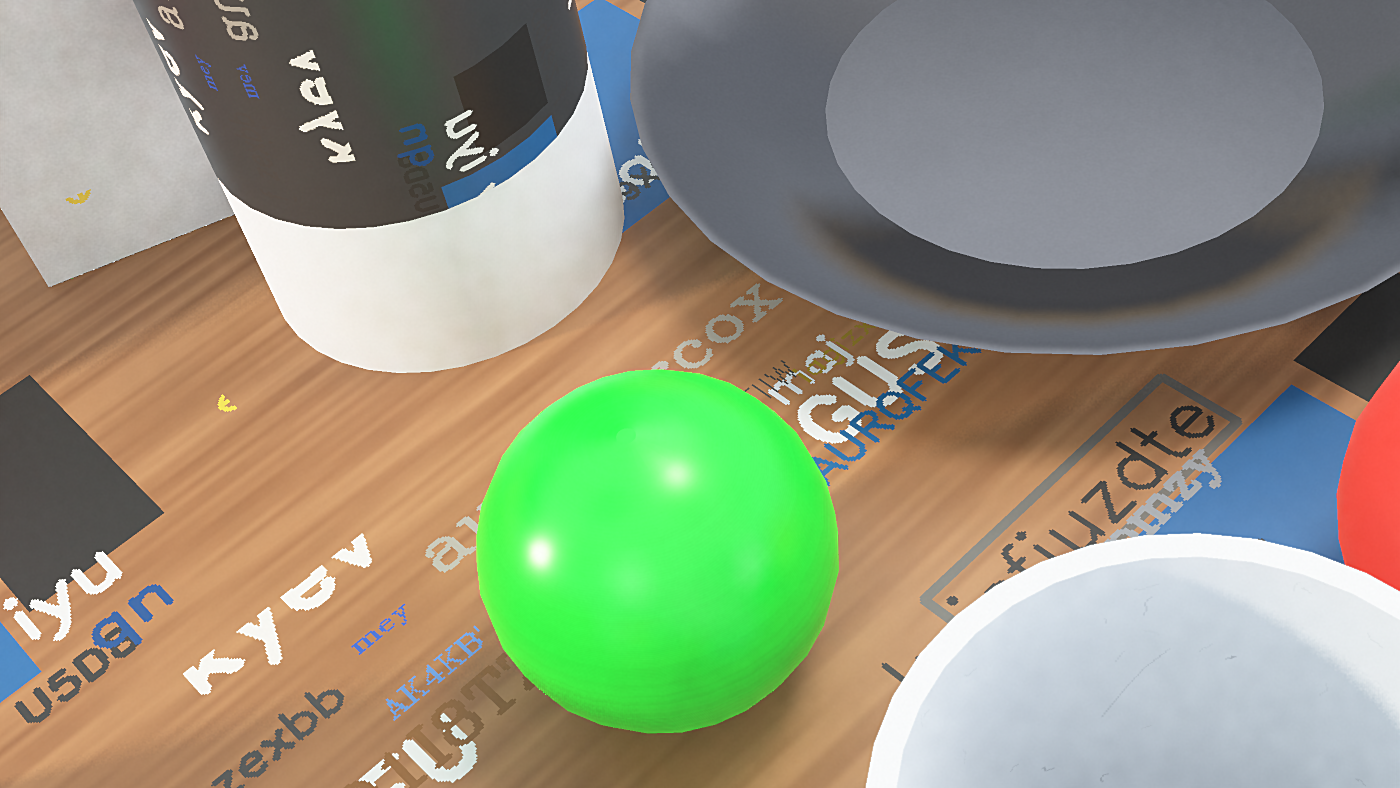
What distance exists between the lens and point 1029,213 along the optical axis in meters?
0.348

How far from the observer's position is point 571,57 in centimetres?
32.8

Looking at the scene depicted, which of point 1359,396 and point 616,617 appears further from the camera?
point 1359,396

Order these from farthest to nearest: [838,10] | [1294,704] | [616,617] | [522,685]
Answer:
1. [838,10]
2. [522,685]
3. [616,617]
4. [1294,704]

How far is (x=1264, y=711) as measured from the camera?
7.97 inches

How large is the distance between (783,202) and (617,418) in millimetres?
102

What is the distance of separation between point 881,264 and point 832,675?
8.4cm

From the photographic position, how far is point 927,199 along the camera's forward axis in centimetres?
35.5

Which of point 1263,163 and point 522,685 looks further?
point 1263,163

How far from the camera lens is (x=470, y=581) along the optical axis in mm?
315

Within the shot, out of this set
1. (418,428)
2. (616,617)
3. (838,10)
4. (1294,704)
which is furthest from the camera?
(838,10)

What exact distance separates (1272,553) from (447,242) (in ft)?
0.592

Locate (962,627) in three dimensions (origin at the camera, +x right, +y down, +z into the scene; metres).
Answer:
(0.028, 0.025, 0.187)

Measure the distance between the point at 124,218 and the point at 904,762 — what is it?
256 millimetres

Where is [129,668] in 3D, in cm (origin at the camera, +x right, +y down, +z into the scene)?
(-10.1, 4.9, 31.4)

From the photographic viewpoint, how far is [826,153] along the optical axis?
367mm

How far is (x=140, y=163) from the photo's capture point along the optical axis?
37.0 centimetres

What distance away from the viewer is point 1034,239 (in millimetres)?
344

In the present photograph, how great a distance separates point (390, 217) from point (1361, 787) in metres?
0.192

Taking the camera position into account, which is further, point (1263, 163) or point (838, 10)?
point (838, 10)

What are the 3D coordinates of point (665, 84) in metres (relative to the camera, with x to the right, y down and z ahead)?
(-0.007, -0.064, 0.364)

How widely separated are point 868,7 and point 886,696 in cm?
17.4

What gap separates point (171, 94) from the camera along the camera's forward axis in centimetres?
36.2
